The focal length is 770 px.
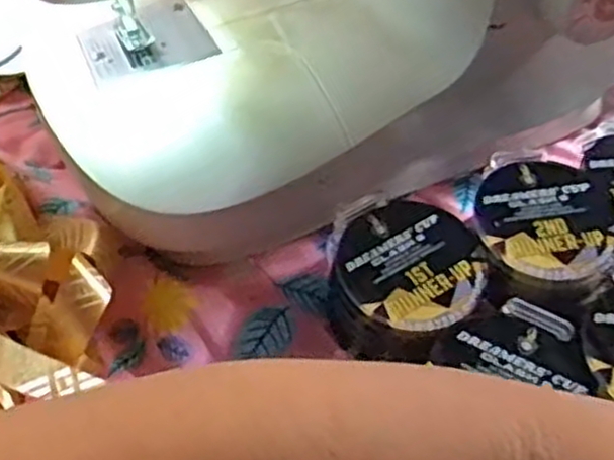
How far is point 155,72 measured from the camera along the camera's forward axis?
0.42 meters

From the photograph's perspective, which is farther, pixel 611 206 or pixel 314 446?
pixel 611 206

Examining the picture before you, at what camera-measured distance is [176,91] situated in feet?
1.35

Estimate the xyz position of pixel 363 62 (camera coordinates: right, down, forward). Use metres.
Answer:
(0.030, -0.092, 0.426)

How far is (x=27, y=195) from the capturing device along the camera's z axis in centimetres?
43.7

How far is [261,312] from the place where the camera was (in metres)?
0.42

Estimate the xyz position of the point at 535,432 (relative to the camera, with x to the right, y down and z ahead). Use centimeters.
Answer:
(5.6, 5.0, 19.8)

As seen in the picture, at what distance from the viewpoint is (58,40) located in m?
0.43

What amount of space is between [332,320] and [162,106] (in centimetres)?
14.9

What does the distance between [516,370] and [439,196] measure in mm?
133

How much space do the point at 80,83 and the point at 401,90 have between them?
174 mm

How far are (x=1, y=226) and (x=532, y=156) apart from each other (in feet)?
1.00

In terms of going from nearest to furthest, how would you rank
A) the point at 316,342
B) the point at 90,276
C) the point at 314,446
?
the point at 314,446
the point at 90,276
the point at 316,342

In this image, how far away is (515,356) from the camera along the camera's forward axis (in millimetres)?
381

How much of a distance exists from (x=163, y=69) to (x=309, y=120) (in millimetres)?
86

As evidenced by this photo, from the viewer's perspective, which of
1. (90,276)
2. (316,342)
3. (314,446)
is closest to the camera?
(314,446)

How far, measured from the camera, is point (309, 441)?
0.17 metres

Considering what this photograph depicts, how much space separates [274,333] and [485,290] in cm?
11.0

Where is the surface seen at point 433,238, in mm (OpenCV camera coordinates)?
(65, 4, 413)

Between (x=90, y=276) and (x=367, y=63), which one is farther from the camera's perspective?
(x=367, y=63)

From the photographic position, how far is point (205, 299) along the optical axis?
413mm

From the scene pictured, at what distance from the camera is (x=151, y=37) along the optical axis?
42.1 cm
